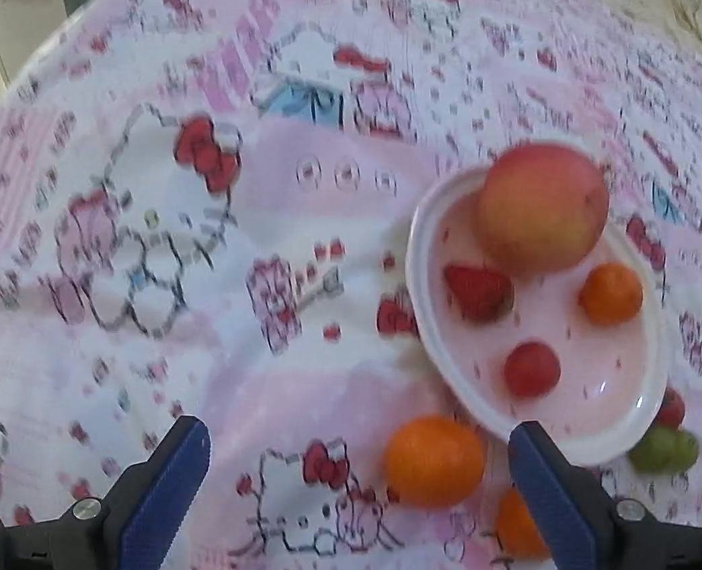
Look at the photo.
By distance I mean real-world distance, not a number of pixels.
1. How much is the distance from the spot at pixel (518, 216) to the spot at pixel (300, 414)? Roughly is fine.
0.15 m
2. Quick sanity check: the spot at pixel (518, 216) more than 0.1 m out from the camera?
yes
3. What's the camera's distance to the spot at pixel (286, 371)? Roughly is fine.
0.19 m
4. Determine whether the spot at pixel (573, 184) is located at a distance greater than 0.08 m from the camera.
yes
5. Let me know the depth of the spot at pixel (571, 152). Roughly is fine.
0.20 m
